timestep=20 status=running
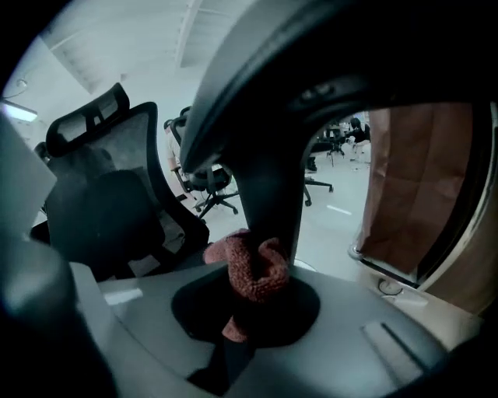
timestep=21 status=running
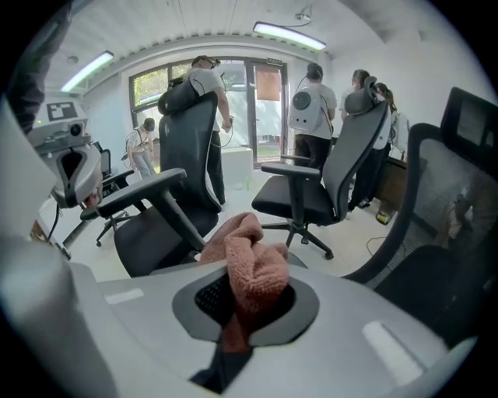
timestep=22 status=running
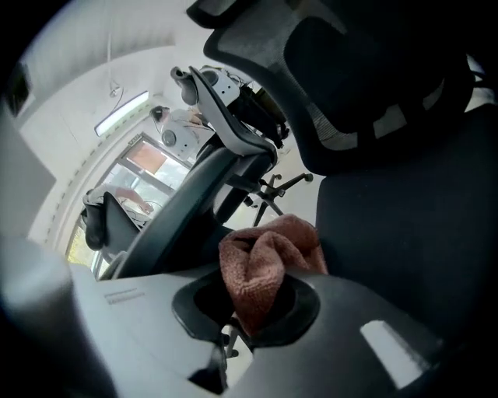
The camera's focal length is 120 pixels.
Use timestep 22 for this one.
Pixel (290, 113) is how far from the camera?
roughly 19.1 cm
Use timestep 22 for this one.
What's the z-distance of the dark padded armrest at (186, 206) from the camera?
roughly 7.7 cm
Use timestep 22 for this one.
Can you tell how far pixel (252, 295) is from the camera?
roughly 6.4 cm
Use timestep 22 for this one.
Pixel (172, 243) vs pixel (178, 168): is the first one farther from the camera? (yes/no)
no
